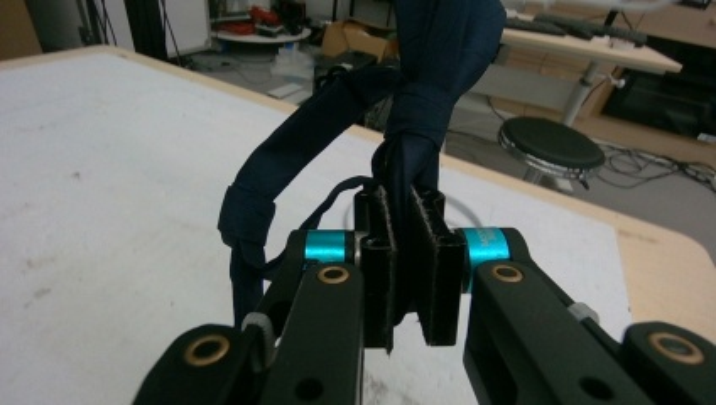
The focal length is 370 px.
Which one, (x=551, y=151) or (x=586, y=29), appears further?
(x=586, y=29)

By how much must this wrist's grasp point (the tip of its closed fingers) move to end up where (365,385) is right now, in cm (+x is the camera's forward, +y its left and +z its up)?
(10.9, 0.4, -10.4)

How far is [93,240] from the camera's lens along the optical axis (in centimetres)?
28.3

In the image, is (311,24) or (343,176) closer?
(343,176)

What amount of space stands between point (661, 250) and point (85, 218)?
0.567m

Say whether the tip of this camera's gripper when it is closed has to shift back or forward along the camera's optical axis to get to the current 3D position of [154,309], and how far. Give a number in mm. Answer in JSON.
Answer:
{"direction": "forward", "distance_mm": 130}

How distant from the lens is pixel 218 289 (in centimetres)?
26.2

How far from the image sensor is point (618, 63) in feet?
3.996

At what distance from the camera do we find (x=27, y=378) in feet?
0.655

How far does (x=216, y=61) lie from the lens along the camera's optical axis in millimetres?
2564

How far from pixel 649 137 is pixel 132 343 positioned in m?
2.707

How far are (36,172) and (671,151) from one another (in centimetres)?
278.7

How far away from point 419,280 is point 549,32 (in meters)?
1.566

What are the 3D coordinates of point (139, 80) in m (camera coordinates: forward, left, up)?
(0.541, 0.324, 0.181)

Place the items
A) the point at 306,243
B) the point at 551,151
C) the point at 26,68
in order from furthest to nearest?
the point at 551,151 > the point at 26,68 > the point at 306,243

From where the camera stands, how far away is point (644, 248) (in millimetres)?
398

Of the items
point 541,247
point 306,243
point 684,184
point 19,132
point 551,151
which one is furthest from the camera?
point 684,184

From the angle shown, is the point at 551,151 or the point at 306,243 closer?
the point at 306,243

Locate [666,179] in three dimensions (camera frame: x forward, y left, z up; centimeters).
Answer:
(198.3, -168.1, 12.2)

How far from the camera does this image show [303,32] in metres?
2.997

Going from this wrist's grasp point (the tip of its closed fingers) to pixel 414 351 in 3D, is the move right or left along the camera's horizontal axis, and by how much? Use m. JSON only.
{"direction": "right", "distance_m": 0.029}

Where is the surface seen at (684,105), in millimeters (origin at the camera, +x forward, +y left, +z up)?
(2024, -1817, 537)

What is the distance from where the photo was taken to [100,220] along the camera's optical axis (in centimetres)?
30.1

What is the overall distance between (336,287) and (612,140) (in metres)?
2.697

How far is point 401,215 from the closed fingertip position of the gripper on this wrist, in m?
0.015

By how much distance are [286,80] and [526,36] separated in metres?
1.617

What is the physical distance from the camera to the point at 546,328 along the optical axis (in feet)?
0.184
